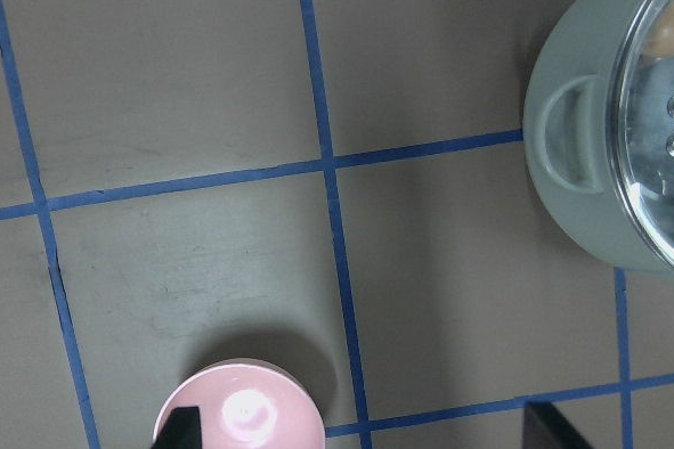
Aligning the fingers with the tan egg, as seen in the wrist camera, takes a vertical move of 151mm up.
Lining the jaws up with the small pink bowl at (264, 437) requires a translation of 59mm to the left and 158mm down.
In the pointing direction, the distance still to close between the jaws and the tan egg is 169mm.
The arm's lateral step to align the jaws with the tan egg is 194mm to the right.
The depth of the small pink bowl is 462mm.
